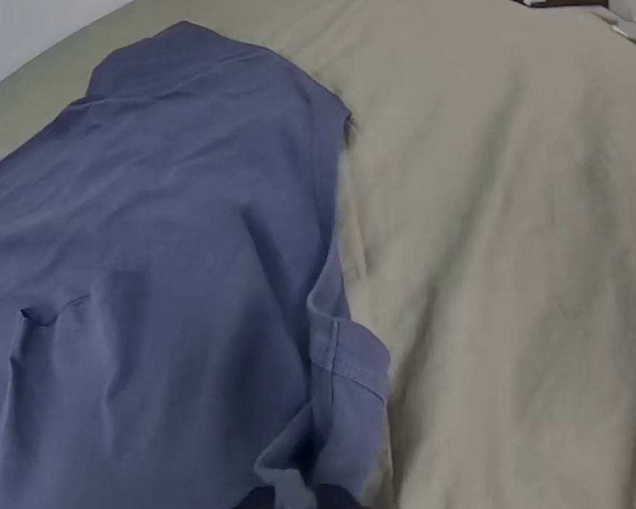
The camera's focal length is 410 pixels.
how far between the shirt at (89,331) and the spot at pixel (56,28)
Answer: Somewhere around 1035 mm.
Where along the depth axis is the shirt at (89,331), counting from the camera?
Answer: It's roughly 196 mm from the lens.
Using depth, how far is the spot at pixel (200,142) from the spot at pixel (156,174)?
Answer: Around 41 mm, point to point.
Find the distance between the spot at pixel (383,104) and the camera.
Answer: Roughly 279 mm from the viewpoint.
